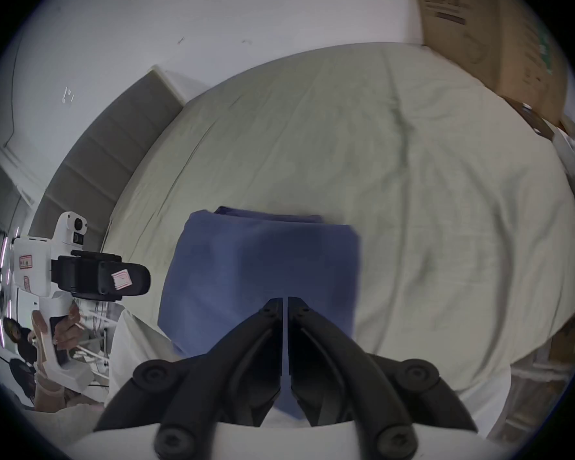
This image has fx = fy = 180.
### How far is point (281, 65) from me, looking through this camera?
Looks like 575 millimeters.

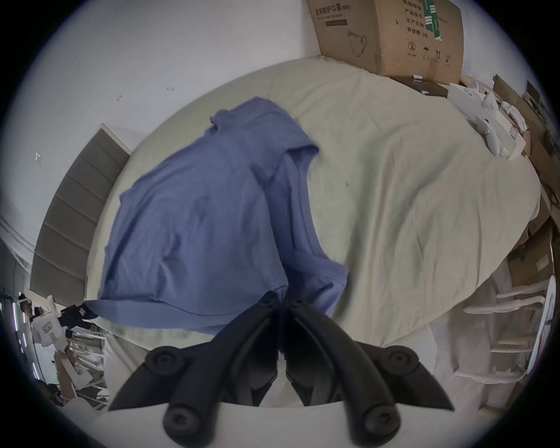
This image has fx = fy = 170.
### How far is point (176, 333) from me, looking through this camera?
Looks like 173 millimeters.

